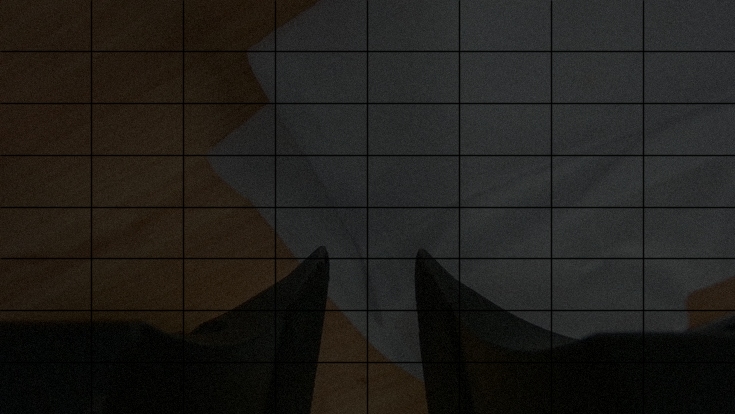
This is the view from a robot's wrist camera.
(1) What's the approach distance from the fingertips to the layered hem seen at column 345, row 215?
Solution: about 4.3 centimeters
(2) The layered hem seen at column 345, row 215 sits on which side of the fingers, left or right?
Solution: left
